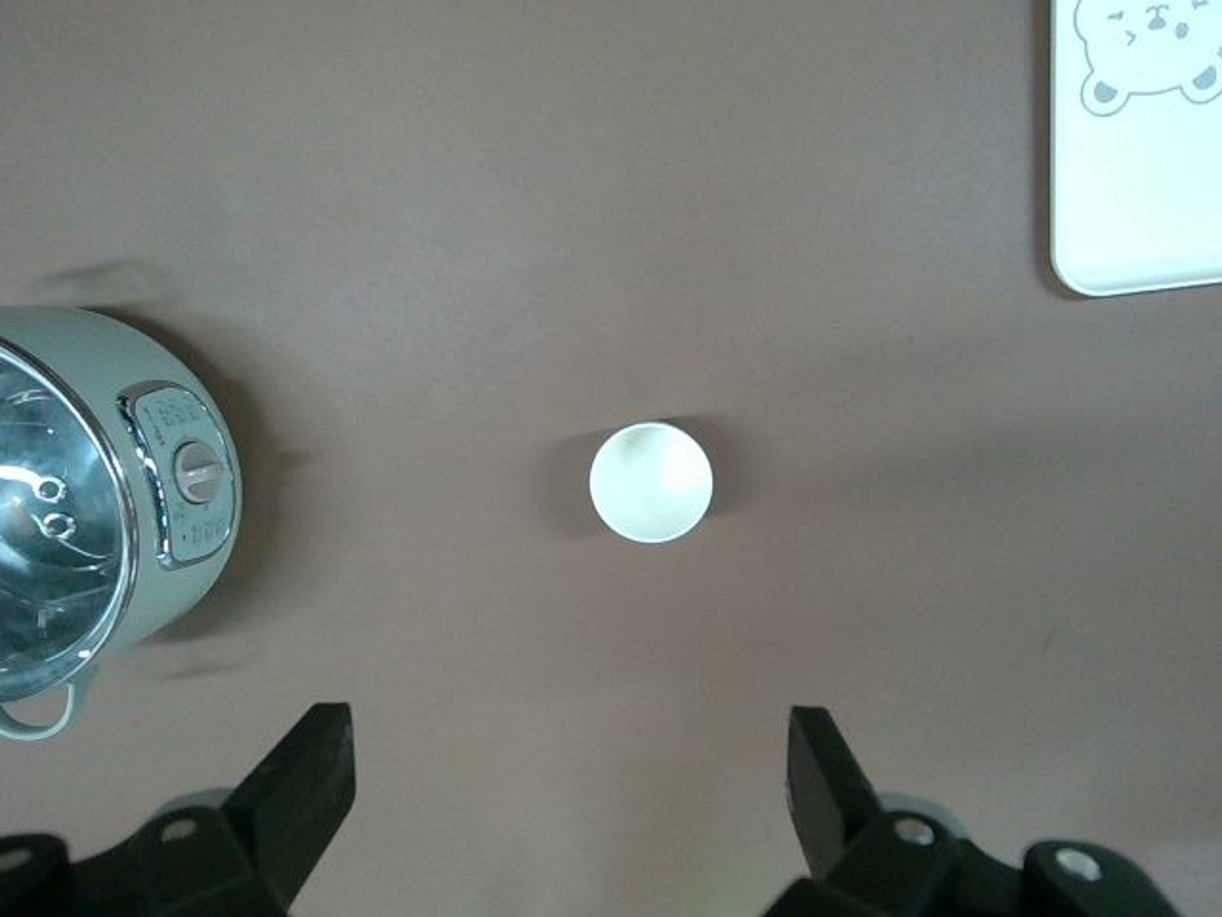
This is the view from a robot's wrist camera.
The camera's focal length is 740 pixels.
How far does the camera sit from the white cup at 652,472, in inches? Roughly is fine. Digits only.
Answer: 20
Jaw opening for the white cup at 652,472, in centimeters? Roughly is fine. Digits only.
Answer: 8
